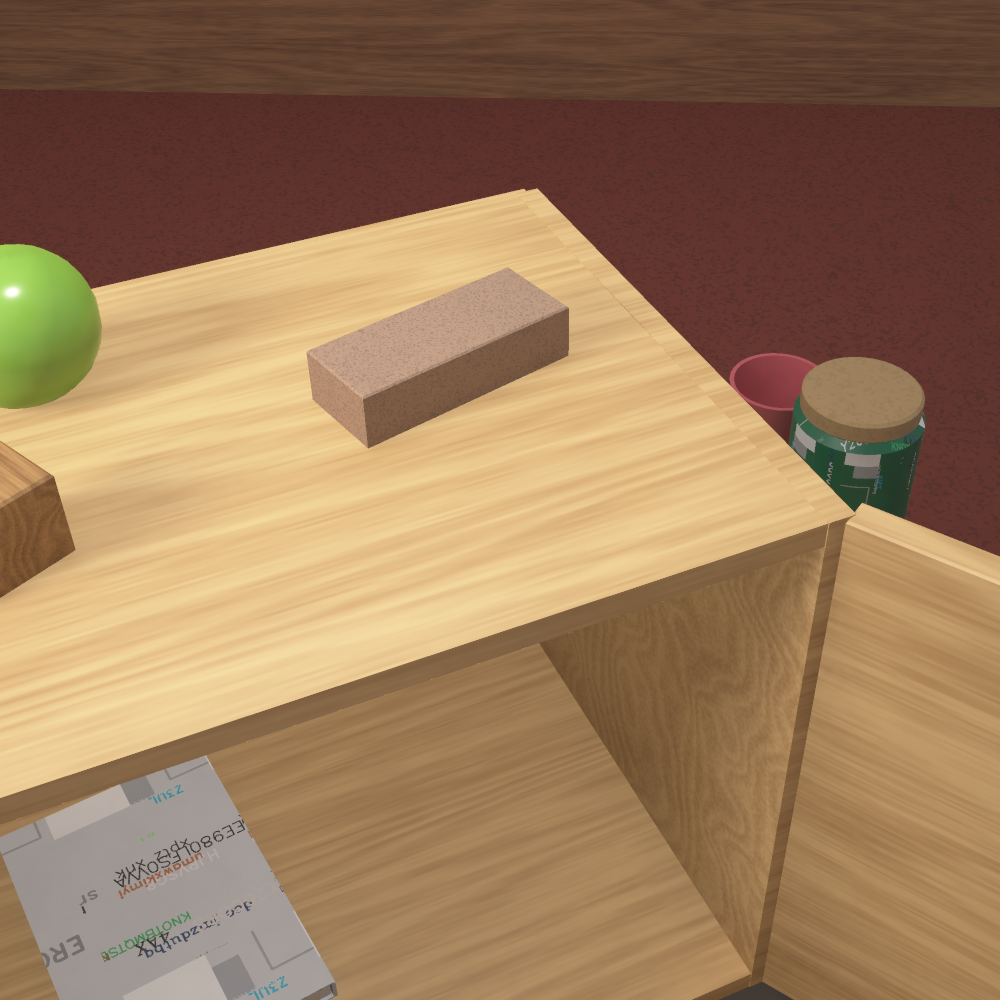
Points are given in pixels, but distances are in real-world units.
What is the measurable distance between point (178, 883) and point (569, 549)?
35.8 cm

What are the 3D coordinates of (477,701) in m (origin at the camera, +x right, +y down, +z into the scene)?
(-0.014, 0.122, 0.852)

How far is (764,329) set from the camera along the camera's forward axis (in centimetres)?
255.9

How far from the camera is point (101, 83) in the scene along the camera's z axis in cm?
340.2

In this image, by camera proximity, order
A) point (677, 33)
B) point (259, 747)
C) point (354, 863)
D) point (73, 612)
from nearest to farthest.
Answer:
point (73, 612) < point (354, 863) < point (259, 747) < point (677, 33)

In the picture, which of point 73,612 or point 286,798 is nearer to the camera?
point 73,612

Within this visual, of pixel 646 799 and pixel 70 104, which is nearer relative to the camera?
pixel 646 799

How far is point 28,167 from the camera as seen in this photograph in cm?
311.4

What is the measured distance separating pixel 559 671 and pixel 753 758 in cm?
24.5

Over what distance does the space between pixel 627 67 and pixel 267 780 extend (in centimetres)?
274.3

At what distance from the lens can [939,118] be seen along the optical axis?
3.199m

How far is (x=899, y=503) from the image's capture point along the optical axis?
908 mm

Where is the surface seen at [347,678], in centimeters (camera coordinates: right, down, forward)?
(-5.0, 5.9, 46.0)

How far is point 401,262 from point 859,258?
7.346 ft

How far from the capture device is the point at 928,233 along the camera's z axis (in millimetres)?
2807

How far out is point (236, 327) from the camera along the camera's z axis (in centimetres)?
62.2

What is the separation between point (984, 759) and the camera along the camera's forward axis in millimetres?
538
